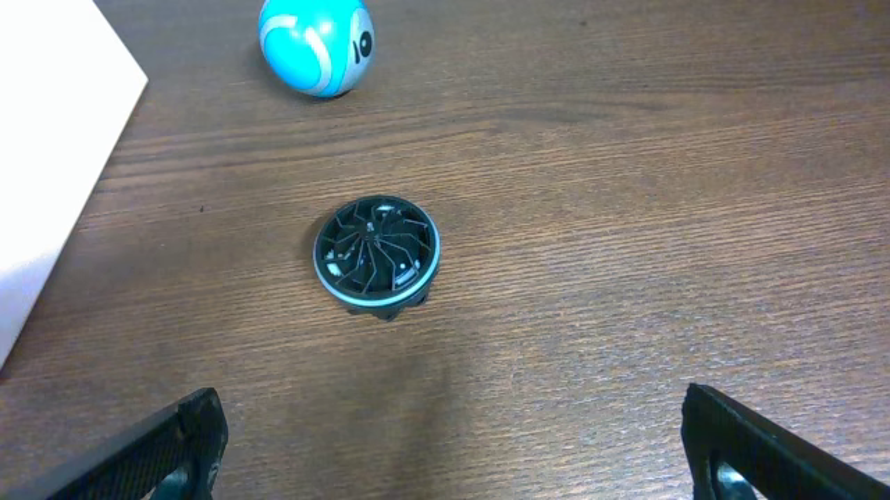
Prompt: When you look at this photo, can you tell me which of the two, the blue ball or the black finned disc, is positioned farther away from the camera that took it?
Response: the blue ball

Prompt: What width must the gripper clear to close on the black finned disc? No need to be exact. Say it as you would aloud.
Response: two inches

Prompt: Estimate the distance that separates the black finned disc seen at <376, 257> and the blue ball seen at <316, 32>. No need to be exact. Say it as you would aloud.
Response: five inches

